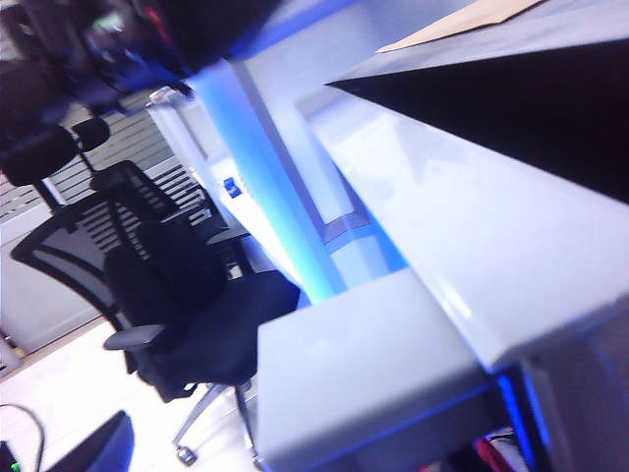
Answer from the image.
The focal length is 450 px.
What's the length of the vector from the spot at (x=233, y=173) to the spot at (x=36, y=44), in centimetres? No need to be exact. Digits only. 120
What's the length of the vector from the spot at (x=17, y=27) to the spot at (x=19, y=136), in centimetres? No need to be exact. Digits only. 7
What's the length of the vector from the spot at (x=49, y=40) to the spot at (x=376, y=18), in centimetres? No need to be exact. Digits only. 39
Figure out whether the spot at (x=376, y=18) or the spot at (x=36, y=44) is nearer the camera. spot at (x=36, y=44)
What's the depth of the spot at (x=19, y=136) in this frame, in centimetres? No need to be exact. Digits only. 33
